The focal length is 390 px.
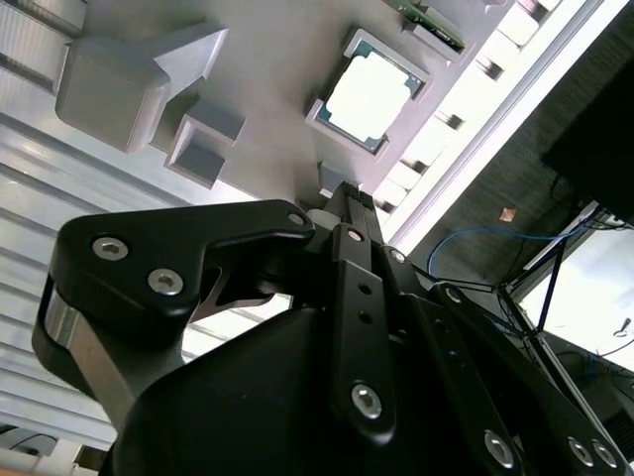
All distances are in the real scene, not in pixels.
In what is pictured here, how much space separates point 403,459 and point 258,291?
0.062m

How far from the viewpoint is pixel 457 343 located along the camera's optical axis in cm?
9.1

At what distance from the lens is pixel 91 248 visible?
0.074 meters

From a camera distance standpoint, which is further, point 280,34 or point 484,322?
point 280,34

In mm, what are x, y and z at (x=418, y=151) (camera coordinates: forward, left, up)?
(288, -75, 62)

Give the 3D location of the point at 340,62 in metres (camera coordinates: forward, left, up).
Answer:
(0.248, -0.015, 0.110)

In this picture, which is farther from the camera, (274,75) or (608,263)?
(608,263)

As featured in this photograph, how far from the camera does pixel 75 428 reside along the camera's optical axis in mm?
460

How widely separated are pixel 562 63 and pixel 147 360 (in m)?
0.302

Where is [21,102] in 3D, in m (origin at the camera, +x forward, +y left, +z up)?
(0.264, 0.201, 0.091)

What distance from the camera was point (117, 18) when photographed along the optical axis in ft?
0.767

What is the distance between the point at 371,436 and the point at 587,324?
1659 millimetres

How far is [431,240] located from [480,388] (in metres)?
1.321

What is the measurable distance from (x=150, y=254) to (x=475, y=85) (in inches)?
10.06

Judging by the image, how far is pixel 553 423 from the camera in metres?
0.083

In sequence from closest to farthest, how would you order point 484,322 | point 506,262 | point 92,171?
1. point 484,322
2. point 92,171
3. point 506,262

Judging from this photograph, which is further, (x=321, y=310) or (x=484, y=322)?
(x=484, y=322)

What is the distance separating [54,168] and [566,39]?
0.366m

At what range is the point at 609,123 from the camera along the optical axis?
1.030m

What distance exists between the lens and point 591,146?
41.09 inches

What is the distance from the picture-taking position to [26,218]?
31.0 cm

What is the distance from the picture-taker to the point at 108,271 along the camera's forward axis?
72mm

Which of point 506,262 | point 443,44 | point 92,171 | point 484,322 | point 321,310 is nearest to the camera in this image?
point 321,310
